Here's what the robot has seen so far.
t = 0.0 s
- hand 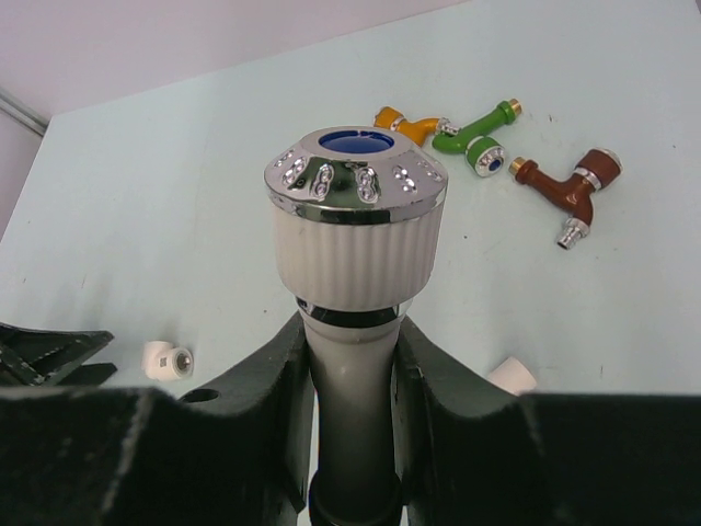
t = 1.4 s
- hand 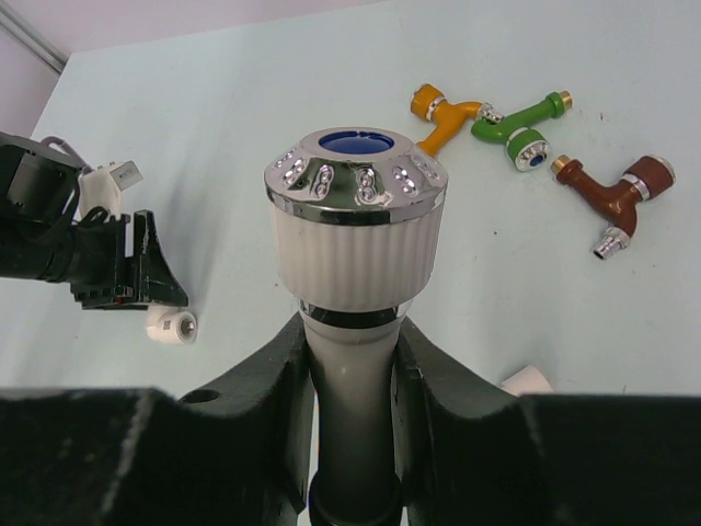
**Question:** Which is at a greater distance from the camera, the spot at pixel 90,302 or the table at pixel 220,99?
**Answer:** The table at pixel 220,99

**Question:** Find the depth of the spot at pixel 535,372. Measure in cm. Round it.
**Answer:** About 37 cm

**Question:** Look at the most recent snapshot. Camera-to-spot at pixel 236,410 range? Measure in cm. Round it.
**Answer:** About 6 cm

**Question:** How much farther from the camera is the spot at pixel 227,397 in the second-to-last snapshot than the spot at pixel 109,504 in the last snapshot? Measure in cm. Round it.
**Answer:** 4 cm

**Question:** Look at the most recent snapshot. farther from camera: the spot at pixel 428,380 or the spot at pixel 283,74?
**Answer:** The spot at pixel 283,74

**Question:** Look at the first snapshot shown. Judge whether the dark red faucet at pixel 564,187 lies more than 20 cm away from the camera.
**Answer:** Yes

